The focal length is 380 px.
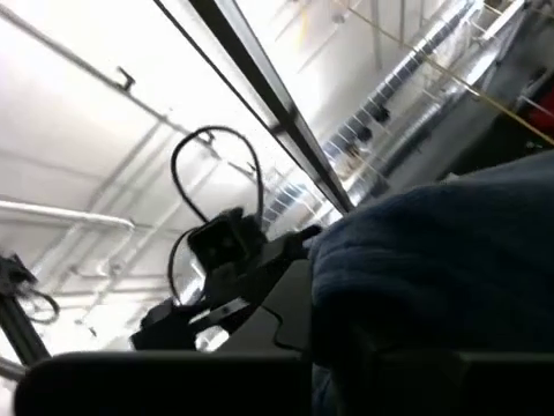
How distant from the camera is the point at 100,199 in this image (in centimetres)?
271.7

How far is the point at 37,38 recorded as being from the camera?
1697 millimetres

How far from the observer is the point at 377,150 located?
499.3 cm

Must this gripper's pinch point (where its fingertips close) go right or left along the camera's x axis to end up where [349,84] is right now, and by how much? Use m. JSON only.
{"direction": "right", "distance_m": 0.736}

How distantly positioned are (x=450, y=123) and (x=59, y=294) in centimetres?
508.0

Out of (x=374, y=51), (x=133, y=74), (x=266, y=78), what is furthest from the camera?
(x=374, y=51)

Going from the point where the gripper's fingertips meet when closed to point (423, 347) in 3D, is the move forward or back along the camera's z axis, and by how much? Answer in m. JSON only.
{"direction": "back", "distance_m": 0.049}

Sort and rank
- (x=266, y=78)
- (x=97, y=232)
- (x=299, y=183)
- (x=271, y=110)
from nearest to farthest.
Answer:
1. (x=266, y=78)
2. (x=271, y=110)
3. (x=97, y=232)
4. (x=299, y=183)

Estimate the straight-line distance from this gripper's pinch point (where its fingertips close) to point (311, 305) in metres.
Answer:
0.033

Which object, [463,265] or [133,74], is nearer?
[463,265]

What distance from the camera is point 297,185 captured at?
14.432 feet

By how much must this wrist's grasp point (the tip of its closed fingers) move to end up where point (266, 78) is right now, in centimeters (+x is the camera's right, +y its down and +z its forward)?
(-6.0, -60.6, 158.4)

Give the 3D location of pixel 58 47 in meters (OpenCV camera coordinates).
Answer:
(-1.053, -0.769, 1.786)

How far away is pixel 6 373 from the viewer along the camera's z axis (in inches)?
23.32

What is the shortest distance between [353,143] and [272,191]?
1.257 meters

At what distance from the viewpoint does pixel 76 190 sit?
250.6 cm

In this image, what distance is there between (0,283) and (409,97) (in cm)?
491.2

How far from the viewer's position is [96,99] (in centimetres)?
213.5

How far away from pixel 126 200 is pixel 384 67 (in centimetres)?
306.6

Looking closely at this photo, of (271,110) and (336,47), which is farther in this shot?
(336,47)

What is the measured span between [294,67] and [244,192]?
4.765 ft

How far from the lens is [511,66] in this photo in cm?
494.3

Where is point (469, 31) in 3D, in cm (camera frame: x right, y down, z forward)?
(235.6, -215.7, 456.6)

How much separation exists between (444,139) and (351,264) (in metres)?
5.640

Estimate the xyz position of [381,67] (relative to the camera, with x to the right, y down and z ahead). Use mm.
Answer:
(1141, -1531, 4085)

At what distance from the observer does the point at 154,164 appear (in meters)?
2.869

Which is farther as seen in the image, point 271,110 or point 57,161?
point 57,161
